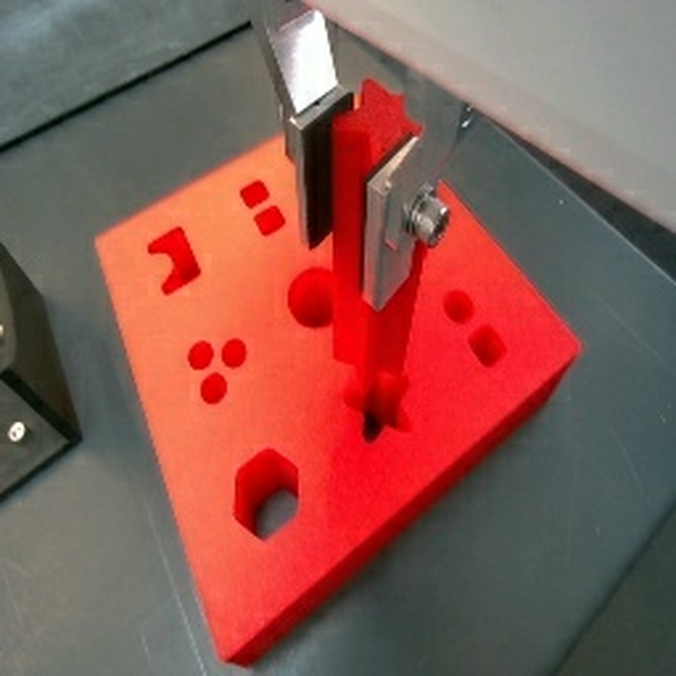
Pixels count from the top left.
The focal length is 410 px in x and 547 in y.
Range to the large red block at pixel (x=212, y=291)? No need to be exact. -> ~259 mm.
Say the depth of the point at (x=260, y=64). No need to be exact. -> ~455 mm.
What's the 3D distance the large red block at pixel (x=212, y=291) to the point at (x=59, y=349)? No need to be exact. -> ~140 mm.
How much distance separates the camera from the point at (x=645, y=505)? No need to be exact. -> ~243 mm.
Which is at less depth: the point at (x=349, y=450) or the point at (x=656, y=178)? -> The point at (x=656, y=178).
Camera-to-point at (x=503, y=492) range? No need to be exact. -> ~249 mm.
